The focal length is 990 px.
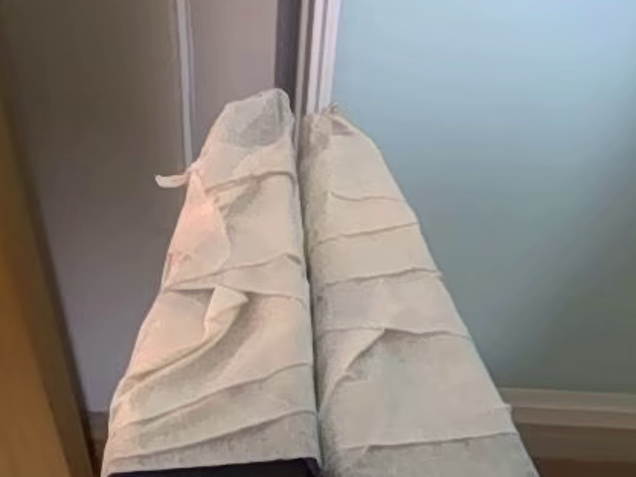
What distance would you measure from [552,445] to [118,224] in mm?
482

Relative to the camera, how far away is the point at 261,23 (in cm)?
44.5

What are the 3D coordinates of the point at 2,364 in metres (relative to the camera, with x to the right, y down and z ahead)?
(-0.145, 0.058, 0.441)

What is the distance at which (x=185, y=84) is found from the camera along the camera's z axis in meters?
0.473

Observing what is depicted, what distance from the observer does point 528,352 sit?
2.560ft

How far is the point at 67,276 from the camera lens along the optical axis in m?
0.608

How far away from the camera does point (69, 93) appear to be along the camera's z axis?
48.1cm

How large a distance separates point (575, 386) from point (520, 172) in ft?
0.956

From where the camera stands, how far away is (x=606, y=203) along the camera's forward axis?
0.635 metres

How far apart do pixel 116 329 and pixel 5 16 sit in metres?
0.283

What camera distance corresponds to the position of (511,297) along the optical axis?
717mm

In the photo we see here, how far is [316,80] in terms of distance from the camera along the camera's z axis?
1.563 feet

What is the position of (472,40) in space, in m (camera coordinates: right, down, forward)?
(0.077, -0.102, 0.518)

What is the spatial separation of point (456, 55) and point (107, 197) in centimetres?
20.6

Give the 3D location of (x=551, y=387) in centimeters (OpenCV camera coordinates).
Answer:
(18.3, 12.0, 83.4)

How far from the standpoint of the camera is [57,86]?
477mm
